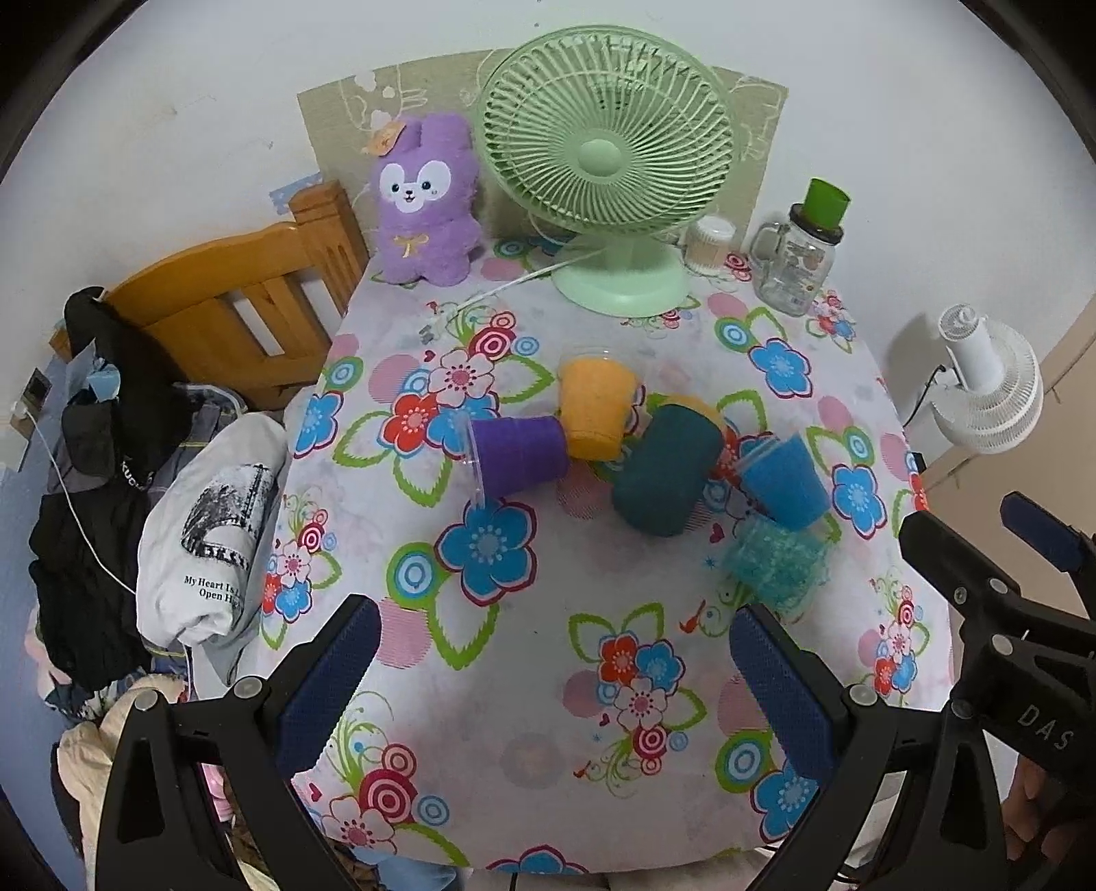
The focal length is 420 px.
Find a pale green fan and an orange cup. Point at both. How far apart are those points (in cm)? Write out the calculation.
Pale green fan: pixel (603, 128), depth ≈ 22.6 cm
Orange cup: pixel (599, 384), depth ≈ 33.7 cm
Gap across the image ≈ 17.8 cm
Depth gap = 33.7 - 22.6 = 11.1 cm
Distance = sqrt(gap across the image^2 + depth gap^2) = sqrt(17.8^2 + 11.1^2) = 21.0 cm
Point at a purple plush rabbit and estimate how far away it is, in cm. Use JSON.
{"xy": [428, 230], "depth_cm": 41.5}
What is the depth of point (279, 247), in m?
0.449
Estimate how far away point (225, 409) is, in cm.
70.5
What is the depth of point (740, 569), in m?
0.300
